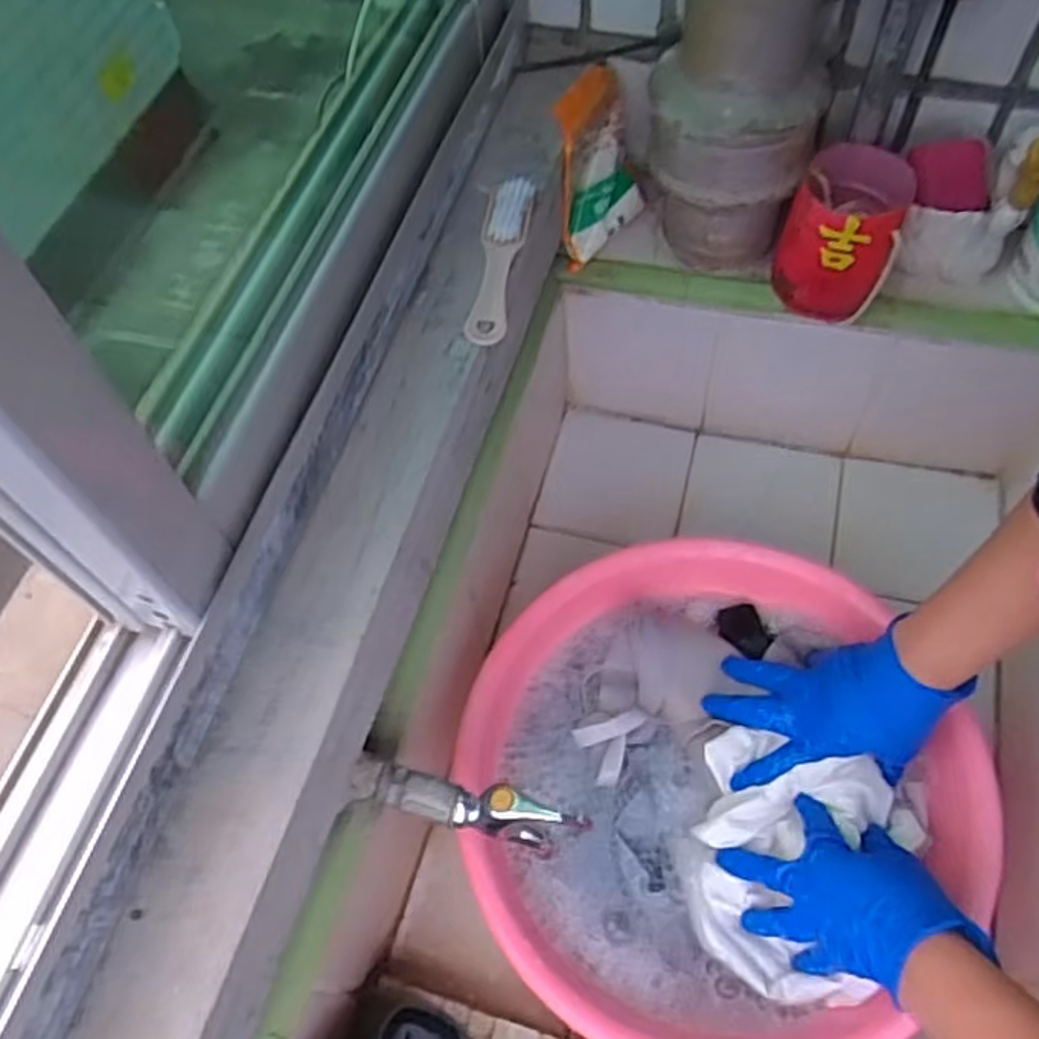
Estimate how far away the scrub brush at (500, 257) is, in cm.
68.0
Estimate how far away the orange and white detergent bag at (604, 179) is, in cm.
80.5
